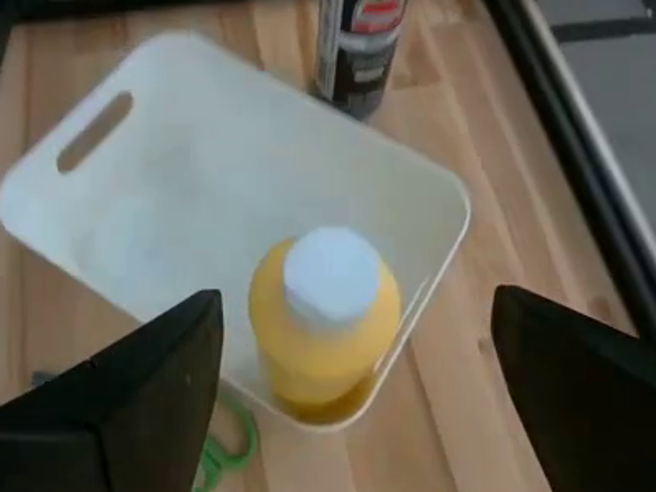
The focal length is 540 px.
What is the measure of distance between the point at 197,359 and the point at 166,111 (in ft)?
0.90

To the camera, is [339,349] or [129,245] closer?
[339,349]

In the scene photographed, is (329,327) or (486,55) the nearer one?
(329,327)

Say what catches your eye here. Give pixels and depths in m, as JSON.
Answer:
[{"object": "white tray", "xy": [190, 180], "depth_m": 0.344}, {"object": "yellow-orange squeeze bottle", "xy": [321, 329], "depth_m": 0.161}]

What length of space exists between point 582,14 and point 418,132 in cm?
163.6

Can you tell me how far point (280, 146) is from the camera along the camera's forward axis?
1.037 ft

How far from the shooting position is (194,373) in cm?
8.6

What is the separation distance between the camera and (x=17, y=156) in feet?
1.13

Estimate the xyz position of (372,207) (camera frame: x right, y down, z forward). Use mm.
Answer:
(26, -23, 317)

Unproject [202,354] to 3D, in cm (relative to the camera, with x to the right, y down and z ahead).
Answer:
(-2.1, 1.8, 9.0)

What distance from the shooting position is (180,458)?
8.2 centimetres

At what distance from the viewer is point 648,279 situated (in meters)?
0.33

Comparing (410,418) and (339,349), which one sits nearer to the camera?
(339,349)

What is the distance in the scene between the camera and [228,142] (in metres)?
0.34

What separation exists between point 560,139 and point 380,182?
15.5 cm

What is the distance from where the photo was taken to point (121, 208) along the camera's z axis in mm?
332

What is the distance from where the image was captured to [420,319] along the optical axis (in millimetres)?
322
